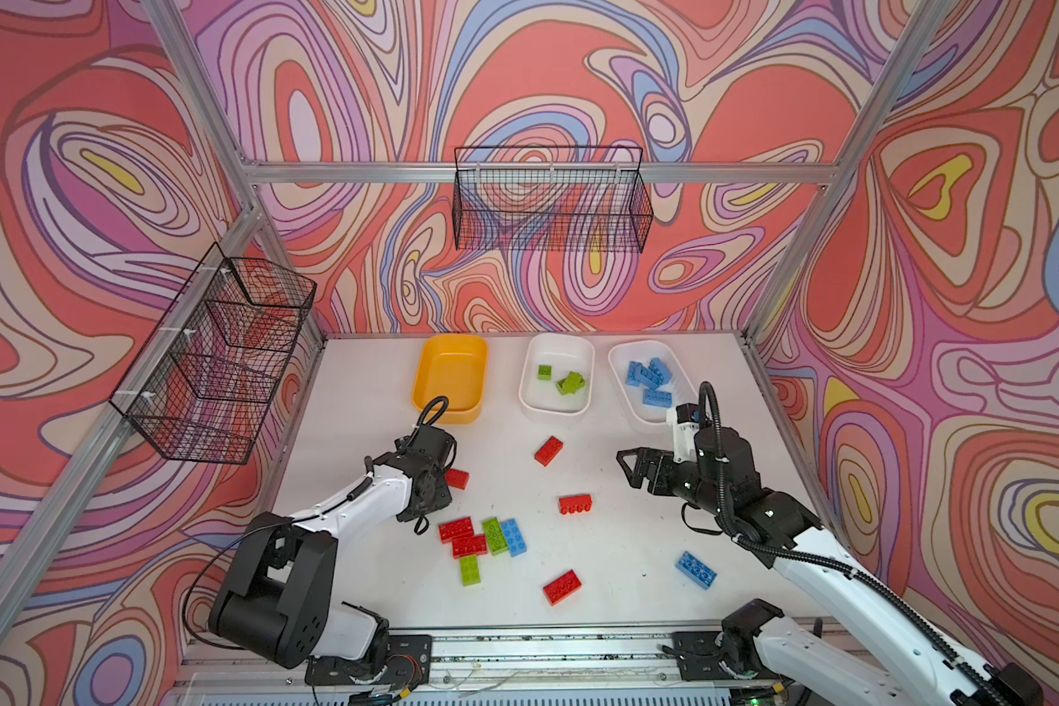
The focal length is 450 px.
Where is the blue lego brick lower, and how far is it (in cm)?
(654, 377), 111.6 cm
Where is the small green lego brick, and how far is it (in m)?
(574, 382), 1.089 m
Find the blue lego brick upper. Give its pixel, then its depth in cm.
(636, 374), 111.4 cm
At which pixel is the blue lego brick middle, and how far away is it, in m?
(655, 398), 1.085 m
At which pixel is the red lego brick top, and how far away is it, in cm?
(545, 455), 99.0 cm
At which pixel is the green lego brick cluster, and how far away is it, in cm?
(497, 539), 86.2 cm
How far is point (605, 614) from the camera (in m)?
0.793
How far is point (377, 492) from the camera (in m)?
0.579
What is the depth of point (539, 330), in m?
1.284
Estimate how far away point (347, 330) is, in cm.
127.4
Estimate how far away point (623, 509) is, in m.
0.919
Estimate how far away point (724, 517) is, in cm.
56.7
